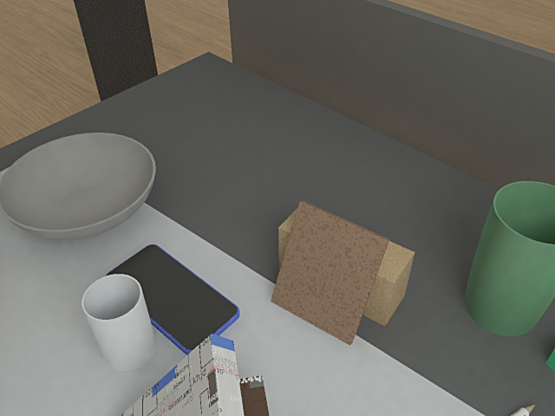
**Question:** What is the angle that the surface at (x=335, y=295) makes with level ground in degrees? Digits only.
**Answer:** 63

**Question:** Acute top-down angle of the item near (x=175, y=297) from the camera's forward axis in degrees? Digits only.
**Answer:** 47

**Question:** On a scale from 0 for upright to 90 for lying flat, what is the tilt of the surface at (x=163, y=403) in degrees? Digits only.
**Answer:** 41

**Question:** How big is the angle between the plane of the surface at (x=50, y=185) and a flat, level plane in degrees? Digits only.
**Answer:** 34

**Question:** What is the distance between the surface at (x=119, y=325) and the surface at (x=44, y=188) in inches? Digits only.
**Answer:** 11.5

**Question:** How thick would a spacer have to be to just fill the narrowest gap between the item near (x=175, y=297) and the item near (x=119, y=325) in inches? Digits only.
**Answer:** 0.2

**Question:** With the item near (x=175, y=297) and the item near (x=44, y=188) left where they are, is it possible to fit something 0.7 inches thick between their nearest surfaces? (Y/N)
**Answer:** Y

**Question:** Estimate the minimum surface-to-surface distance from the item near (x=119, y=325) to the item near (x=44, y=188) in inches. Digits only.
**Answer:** 4.0

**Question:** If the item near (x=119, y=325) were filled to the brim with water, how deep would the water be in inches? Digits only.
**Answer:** 2.9

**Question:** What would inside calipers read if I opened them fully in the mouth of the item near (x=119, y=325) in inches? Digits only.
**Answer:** 1.9

